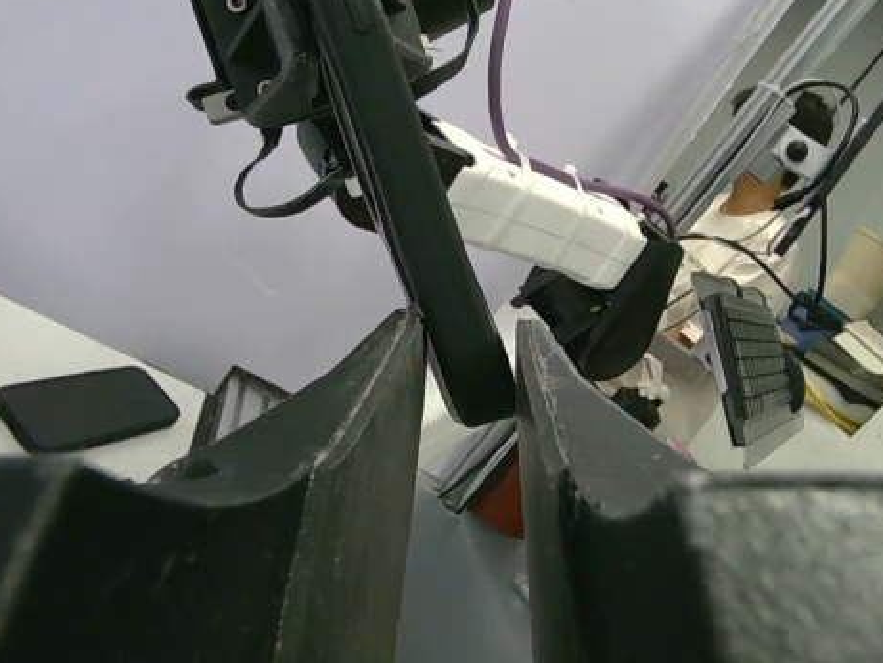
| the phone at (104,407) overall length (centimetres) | 15 |
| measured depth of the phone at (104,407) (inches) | 26 |
